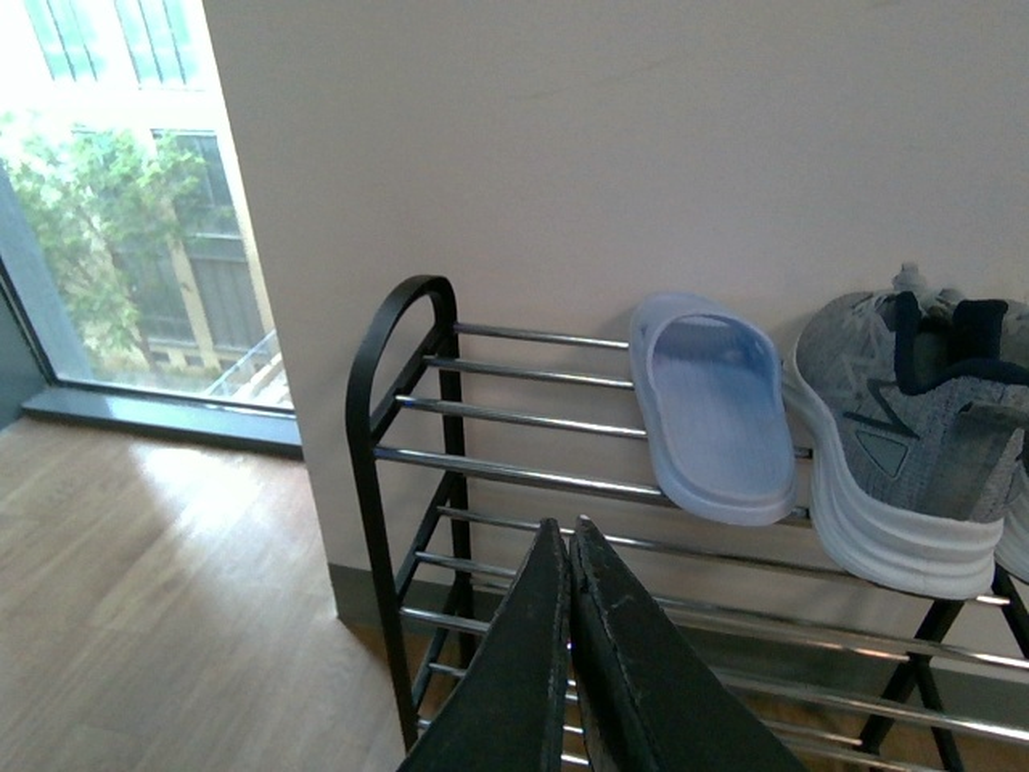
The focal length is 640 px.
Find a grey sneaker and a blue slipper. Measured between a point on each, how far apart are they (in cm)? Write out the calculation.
Grey sneaker: pixel (901, 433), depth ≈ 29.0 cm
Blue slipper: pixel (714, 412), depth ≈ 40.7 cm
Offset across the image ≈ 5.0 cm
Depth offset = 40.7 − 29.0 = 11.7 cm
Total distance = √(offset across the image² + depth offset²) = √(5.0² + 11.7²) = 12.7 cm
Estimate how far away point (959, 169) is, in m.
0.431
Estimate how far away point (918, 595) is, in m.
0.297
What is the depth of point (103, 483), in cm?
123.0
